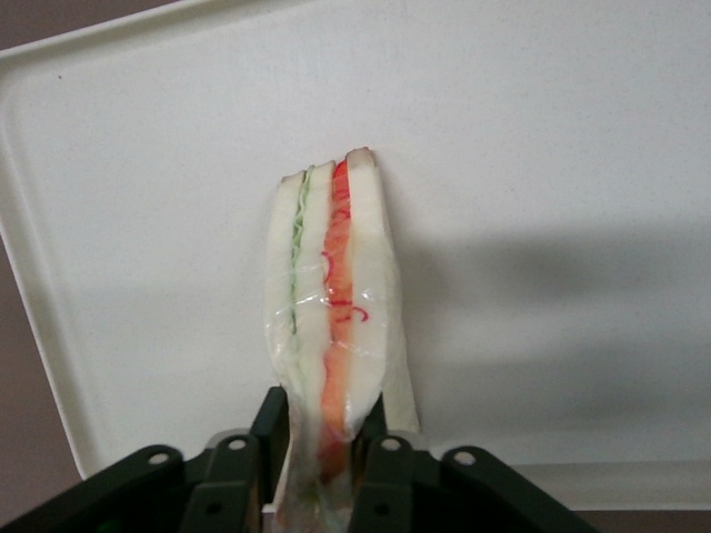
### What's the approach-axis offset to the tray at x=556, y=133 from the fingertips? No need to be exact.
About 4cm along the axis.

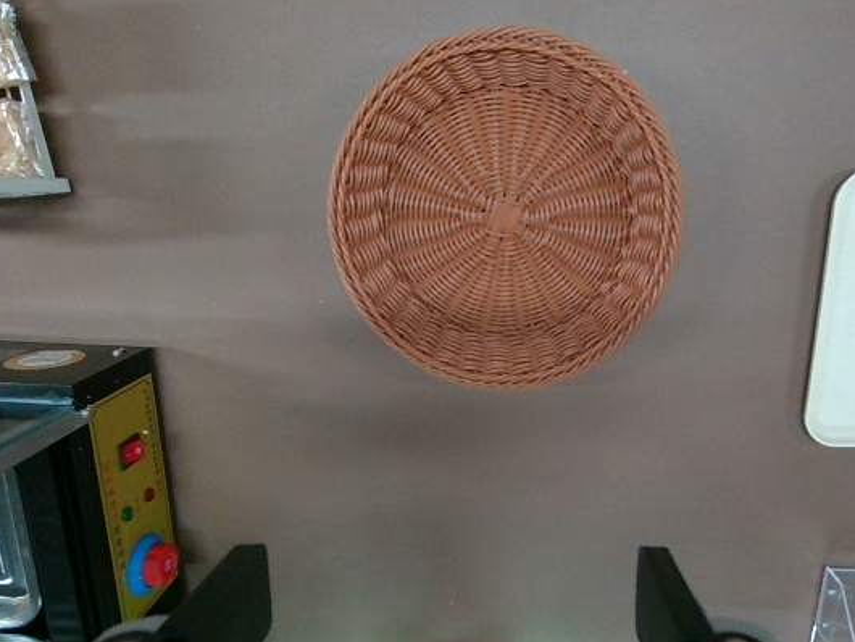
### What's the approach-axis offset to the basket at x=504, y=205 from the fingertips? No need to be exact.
About 41cm along the axis.

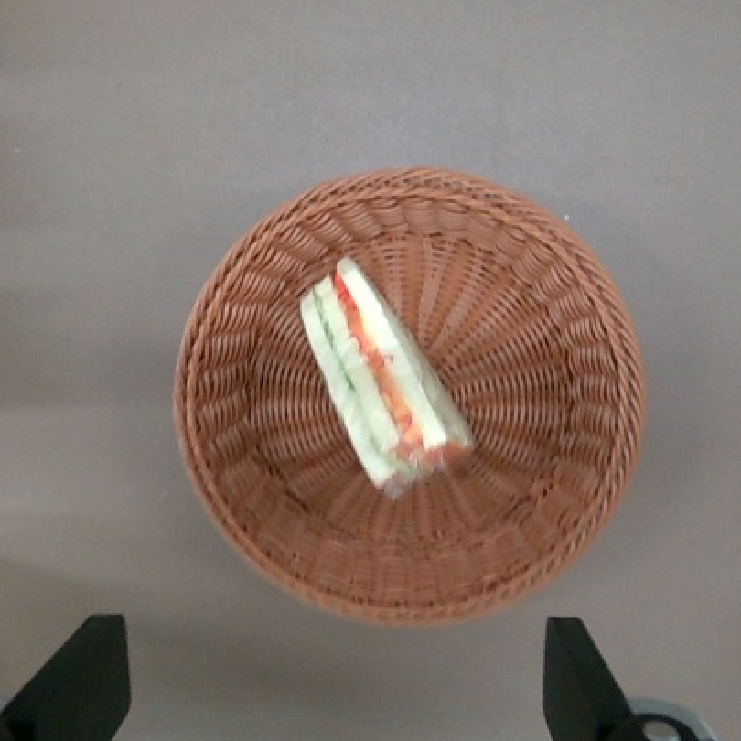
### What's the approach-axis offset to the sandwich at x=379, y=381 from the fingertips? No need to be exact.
About 24cm along the axis.

